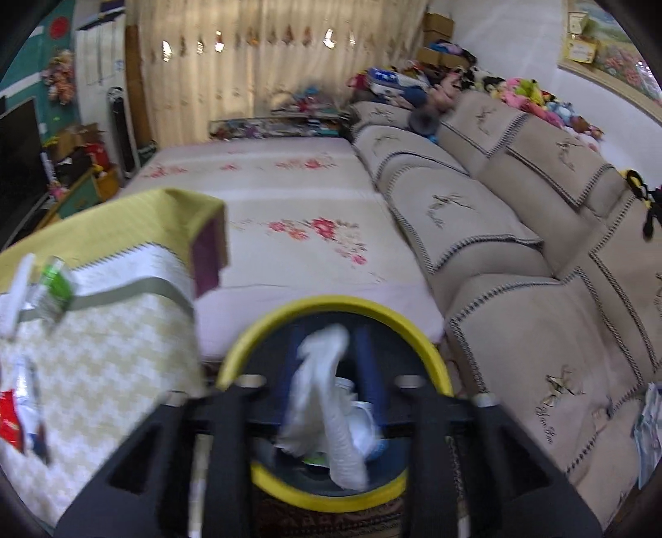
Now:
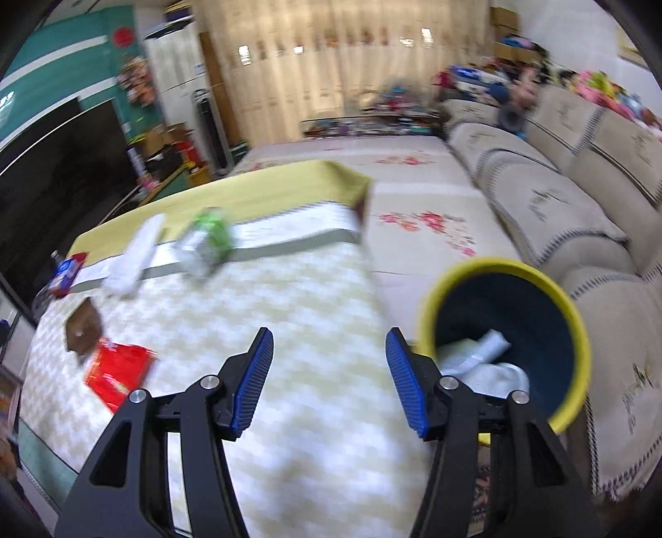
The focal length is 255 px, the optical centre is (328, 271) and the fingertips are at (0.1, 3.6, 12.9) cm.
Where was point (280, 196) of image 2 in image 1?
[117, 236]
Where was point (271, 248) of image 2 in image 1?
[98, 297]
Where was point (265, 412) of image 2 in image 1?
[88, 456]
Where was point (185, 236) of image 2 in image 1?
[37, 286]
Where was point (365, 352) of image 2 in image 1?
[147, 412]
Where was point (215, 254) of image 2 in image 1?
[56, 305]
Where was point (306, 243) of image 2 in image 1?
[121, 293]
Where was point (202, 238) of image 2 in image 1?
[44, 292]
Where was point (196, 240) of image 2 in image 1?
[40, 294]
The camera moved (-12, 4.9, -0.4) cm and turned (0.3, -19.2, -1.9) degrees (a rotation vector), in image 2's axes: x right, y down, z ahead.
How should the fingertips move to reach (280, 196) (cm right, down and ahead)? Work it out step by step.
Match in image 1: (117, 236)
Lens distortion: too large to triangulate
Depth by eye ≈ 33.4 cm
Right of the camera ≈ -6.6 cm
Down from the camera ≈ -10.2 cm
From the fingertips = (right, down, depth) − fingertips = (-6.6, -10.2, 33.4) − (0.1, 3.6, 12.9) = (-6.7, -13.8, 20.5) cm
Between the fingers? no
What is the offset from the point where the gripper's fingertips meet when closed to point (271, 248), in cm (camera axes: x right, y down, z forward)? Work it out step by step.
Match in image 1: (98, 297)
Lens distortion: too large to triangulate
Depth by eye ≈ 27.6 cm
Right of the camera ≈ -6.4 cm
Down from the camera ≈ -2.5 cm
From the fingertips = (right, down, depth) − fingertips = (-6.4, -2.5, 27.6) − (0.1, 3.6, 12.9) = (-6.5, -6.1, 14.7) cm
Between the fingers? no
